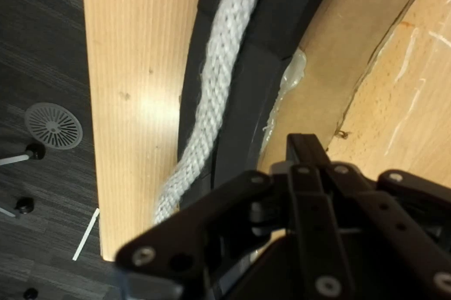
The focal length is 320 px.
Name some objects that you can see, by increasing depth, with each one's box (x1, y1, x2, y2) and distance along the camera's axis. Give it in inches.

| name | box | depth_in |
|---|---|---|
| round gray floor vent | [25, 103, 83, 150] | 53.1 |
| chair caster wheel | [26, 143, 46, 160] | 55.6 |
| chair caster wheel | [15, 198, 34, 214] | 62.3 |

